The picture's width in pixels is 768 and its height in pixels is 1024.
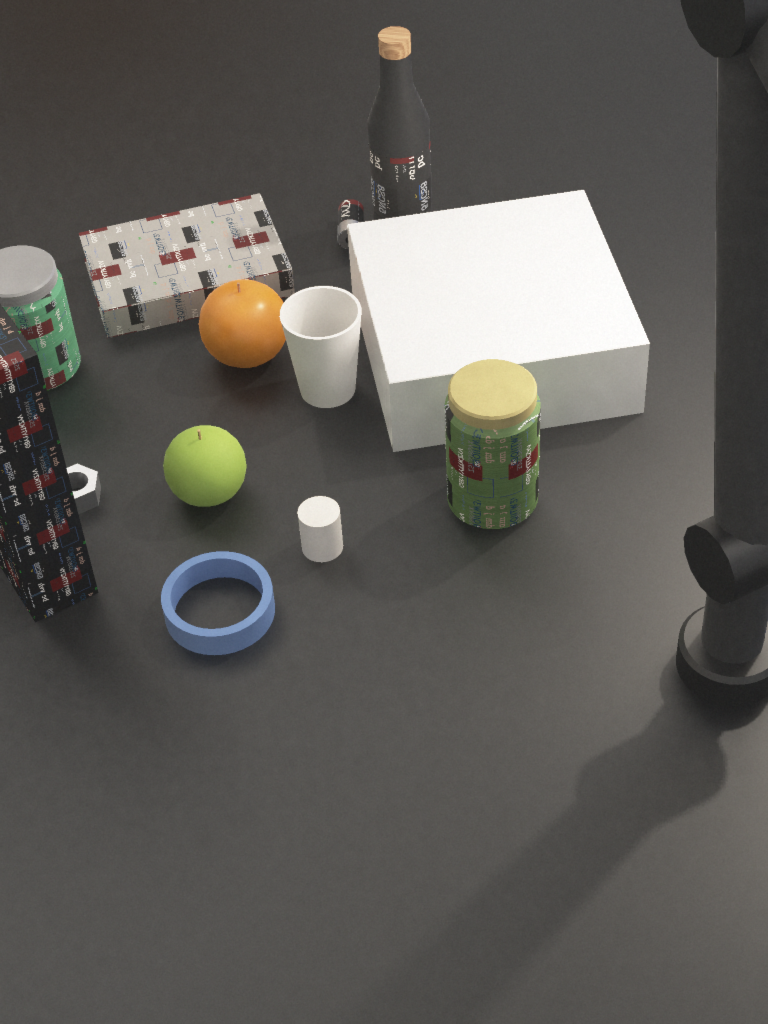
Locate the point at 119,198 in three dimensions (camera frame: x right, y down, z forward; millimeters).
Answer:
(-280, -332, 1841)

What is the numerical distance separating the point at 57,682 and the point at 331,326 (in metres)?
0.427

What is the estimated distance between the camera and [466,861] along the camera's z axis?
1.269 metres

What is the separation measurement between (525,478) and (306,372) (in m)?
0.243

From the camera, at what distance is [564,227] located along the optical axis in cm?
163.5

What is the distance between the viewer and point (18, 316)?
1.563 metres

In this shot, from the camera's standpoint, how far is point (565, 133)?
188.4cm

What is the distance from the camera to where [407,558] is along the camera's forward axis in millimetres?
1474

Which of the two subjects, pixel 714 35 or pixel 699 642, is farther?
pixel 699 642

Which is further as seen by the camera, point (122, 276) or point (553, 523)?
point (122, 276)

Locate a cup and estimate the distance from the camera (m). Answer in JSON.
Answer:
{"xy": [327, 356], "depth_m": 1.548}

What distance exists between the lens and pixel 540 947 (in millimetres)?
1219

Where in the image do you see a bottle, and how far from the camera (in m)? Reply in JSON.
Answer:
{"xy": [398, 134], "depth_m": 1.654}

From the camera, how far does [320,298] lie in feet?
5.198

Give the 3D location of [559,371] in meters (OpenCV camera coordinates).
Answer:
(0.154, -0.123, 1.525)

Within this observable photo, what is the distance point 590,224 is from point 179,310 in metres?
0.404

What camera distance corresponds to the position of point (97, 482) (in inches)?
60.29

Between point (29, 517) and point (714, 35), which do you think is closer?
point (714, 35)

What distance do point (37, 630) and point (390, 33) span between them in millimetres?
639
